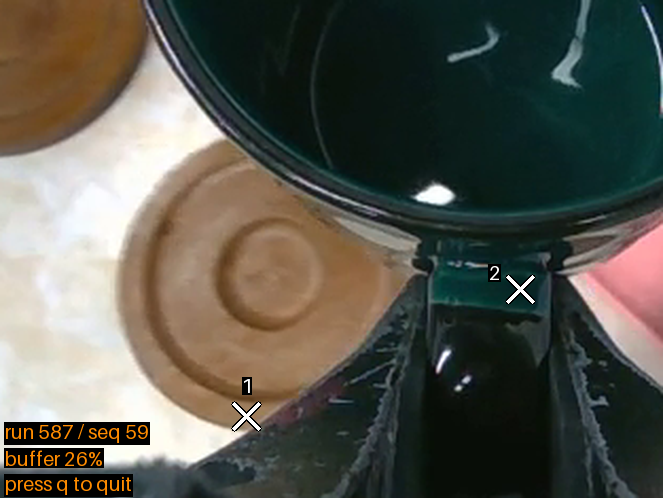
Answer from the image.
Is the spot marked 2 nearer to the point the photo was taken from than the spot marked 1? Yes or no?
Yes

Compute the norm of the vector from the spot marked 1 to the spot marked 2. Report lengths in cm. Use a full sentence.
Going straight from the spot marked 1 to the spot marked 2 covers 22.8 cm.

